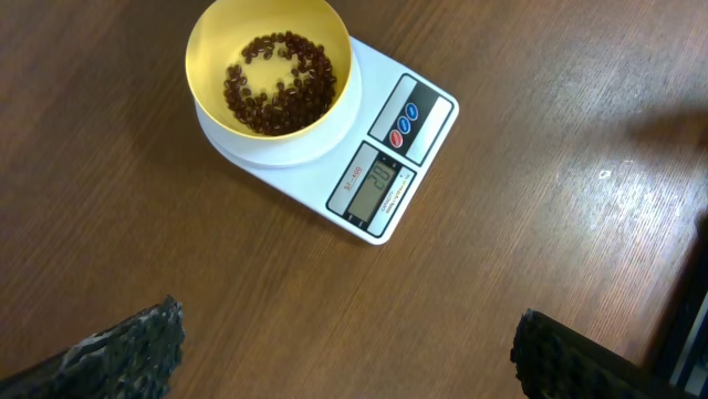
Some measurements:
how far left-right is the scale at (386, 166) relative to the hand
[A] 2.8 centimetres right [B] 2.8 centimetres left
[A] 2.8 centimetres right
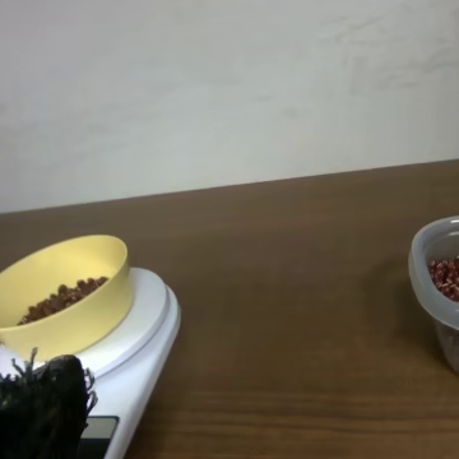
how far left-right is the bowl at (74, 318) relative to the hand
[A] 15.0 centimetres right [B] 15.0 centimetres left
[B] 15.0 centimetres left
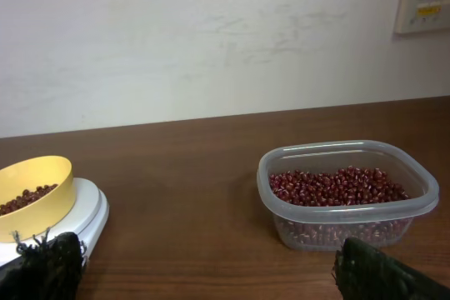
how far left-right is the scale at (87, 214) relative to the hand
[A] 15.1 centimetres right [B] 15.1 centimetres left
[B] 15.1 centimetres left
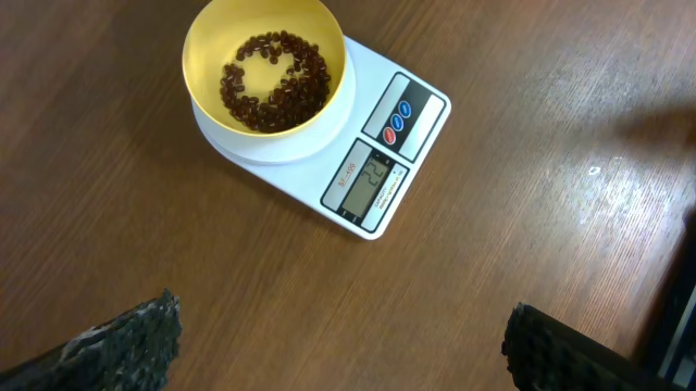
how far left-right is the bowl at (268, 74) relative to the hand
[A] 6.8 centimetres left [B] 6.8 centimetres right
[A] 6.8 centimetres left
